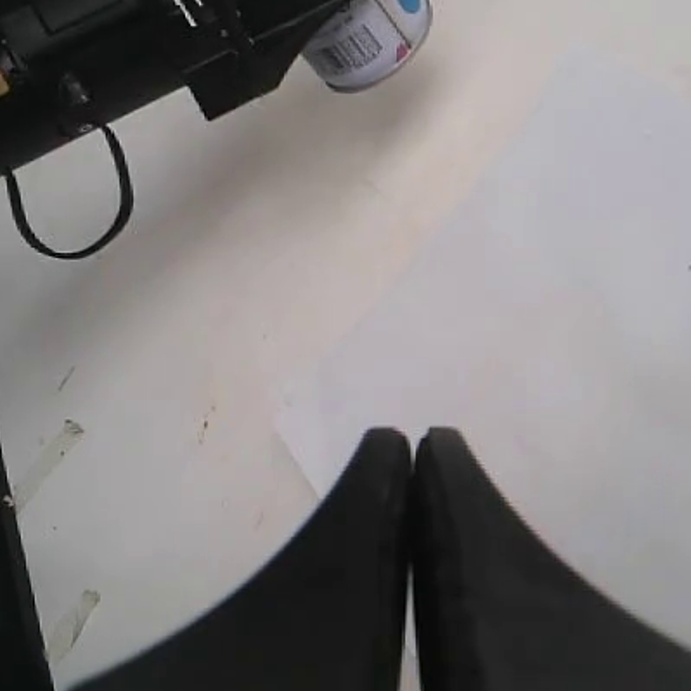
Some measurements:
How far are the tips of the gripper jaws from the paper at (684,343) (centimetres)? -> about 22.4 cm
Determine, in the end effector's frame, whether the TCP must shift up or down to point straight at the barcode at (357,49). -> up
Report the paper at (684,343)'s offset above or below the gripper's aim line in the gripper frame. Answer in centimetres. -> 5.4 cm down
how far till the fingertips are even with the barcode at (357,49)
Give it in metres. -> about 0.304 m
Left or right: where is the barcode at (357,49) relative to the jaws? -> left
